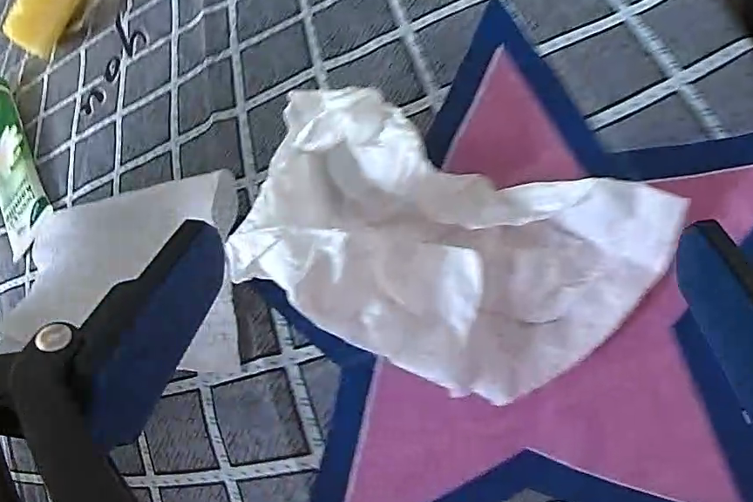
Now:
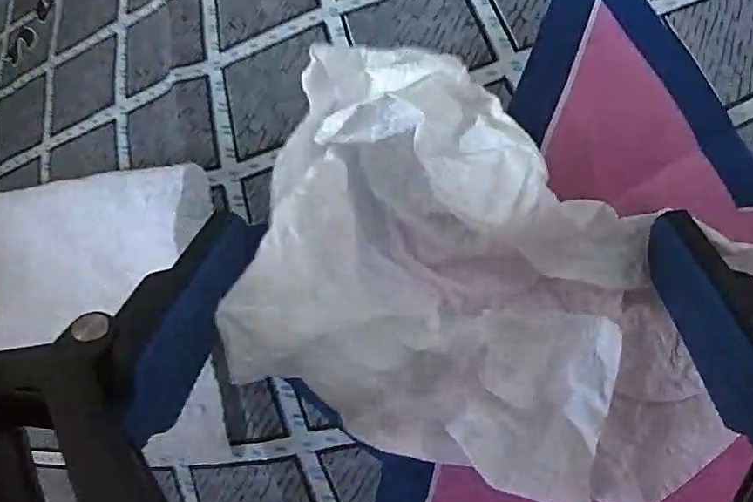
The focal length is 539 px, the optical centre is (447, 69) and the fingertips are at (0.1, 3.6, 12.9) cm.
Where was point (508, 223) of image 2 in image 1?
[405, 188]
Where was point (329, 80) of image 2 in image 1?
[299, 111]
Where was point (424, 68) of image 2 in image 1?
[359, 95]
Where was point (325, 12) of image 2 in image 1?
[316, 70]
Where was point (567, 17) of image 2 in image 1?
[476, 63]
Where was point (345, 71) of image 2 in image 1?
[310, 105]
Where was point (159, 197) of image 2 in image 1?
[198, 196]
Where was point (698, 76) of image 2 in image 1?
[565, 97]
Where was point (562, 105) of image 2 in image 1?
[467, 122]
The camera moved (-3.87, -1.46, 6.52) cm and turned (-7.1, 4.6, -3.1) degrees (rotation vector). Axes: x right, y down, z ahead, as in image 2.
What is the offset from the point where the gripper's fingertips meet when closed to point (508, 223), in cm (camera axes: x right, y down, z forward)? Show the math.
Same point in image 1: (405, 188)
Lens distortion: small
Corrected for the turn = (405, 188) rotated by (7.1, -4.6, 3.1) degrees = (358, 117)
Disparity in x = 358 - 508 = -150 px
Pixels from centre = 358 - 447 = -89 px
Depth = (focal length * move right - pixels from centre * move ahead) / disparity = (539 * (-3.87) - (-89) * 6.52) / (-150) = (-2085.93 - (-580.28)) / (-150) = -1505.65 / (-150) = 10.0 cm
Right of the camera = (x - centre x) * depth / focal length = (508 - 447) * 10.0 / 539 = 1.1 cm
Down from the camera = (y - centre y) * depth / focal length = (223 - 69) * 10.0 / 539 = 2.9 cm
Offset = (right, down, depth) - fingertips = (1.1, 2.9, 10.0) - (0.1, 3.6, 12.9) = (1.0, -0.7, -2.9) cm
Between the fingers? maybe
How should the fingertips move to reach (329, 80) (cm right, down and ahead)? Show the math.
Same point in image 1: (299, 111)
Lens distortion: small
Corrected for the turn = (299, 111) rotated by (7.1, -4.6, 3.1) degrees = (251, 35)
Disparity in x = 251 - 329 = -78 px
Pixels from centre = 251 - 447 = -196 px
Depth = (focal length * move right - pixels from centre * move ahead) / disparity = (539 * (-3.87) - (-196) * 6.52) / (-78) = (-2085.93 - (-1277.92)) / (-78) = -808.01 / (-78) = 10.4 cm
Right of the camera = (x - centre x) * depth / focal length = (329 - 447) * 10.4 / 539 = -2.3 cm
Down from the camera = (y - centre y) * depth / focal length = (80 - 69) * 10.4 / 539 = 0.2 cm
Offset = (right, down, depth) - fingertips = (-2.3, 0.2, 10.4) - (0.1, 3.6, 12.9) = (-2.4, -3.4, -2.5) cm
Between the fingers? no
